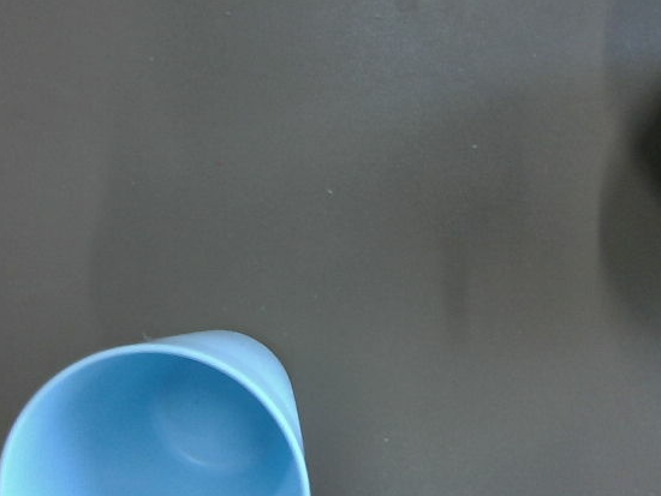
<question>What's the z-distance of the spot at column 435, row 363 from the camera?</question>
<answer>The camera is 21.9 cm from the spot at column 435, row 363.</answer>
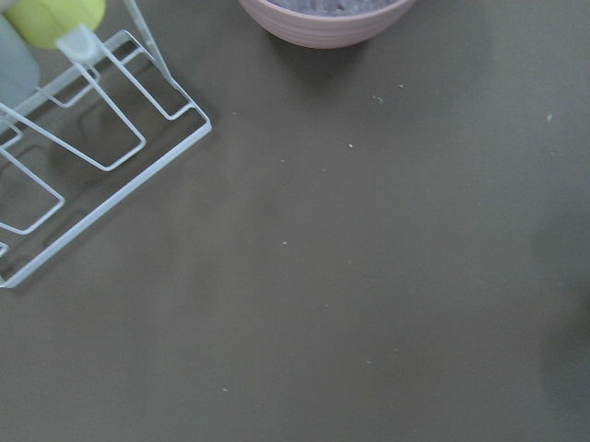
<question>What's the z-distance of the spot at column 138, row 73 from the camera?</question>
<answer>The camera is 42.0 cm from the spot at column 138, row 73.</answer>
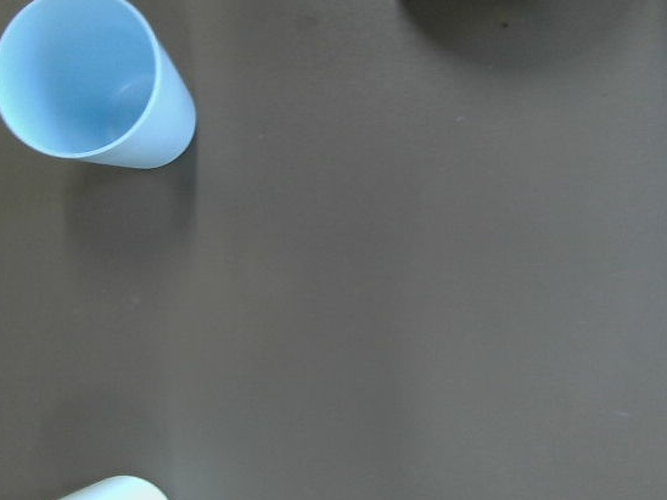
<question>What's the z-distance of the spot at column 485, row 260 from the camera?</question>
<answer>The camera is 30.4 cm from the spot at column 485, row 260.</answer>
